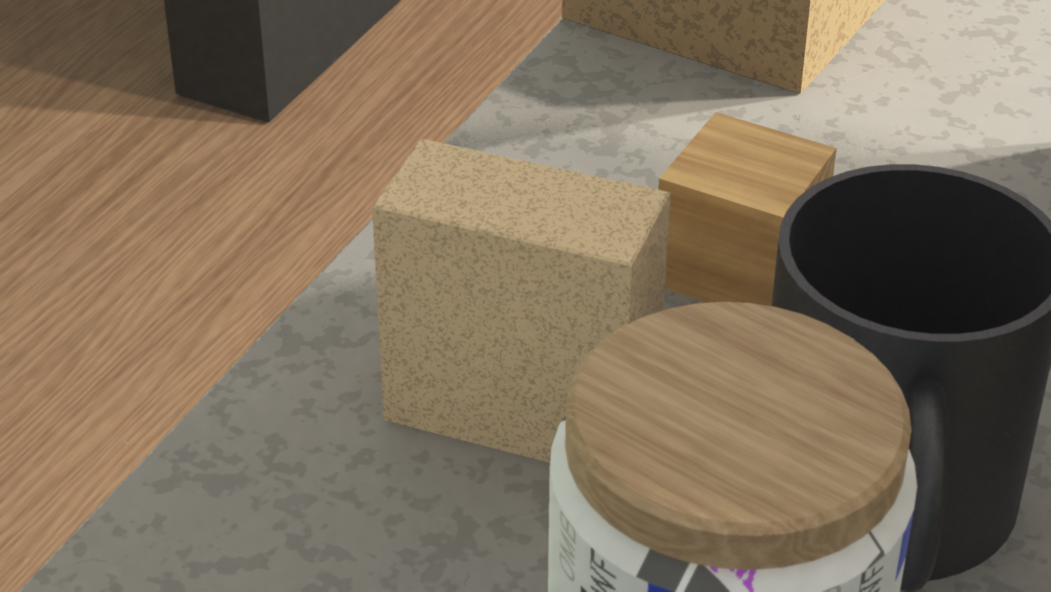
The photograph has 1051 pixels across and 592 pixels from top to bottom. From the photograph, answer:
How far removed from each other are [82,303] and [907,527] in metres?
1.288

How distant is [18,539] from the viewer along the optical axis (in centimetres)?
147.6

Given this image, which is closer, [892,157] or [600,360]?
[600,360]

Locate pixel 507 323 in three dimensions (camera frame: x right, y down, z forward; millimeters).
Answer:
(-5, 8, 605)

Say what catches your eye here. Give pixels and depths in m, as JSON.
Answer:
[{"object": "block", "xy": [735, 206], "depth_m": 0.667}, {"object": "mug", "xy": [936, 283], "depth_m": 0.622}]

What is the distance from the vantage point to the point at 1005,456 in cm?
57.6

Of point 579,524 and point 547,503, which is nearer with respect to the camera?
point 579,524

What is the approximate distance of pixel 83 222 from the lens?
1.774 metres

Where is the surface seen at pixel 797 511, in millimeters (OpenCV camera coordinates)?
(61, 48, 457)

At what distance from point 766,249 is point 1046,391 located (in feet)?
0.335

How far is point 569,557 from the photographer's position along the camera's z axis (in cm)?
48.9

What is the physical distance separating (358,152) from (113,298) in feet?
0.937

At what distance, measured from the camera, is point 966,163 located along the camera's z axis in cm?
76.2

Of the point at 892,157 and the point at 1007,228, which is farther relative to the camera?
the point at 892,157

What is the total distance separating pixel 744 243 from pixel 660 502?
8.99 inches

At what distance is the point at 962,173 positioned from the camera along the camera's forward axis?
1.958 feet

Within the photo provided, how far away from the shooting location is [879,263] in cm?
62.0

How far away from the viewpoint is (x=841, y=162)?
762mm
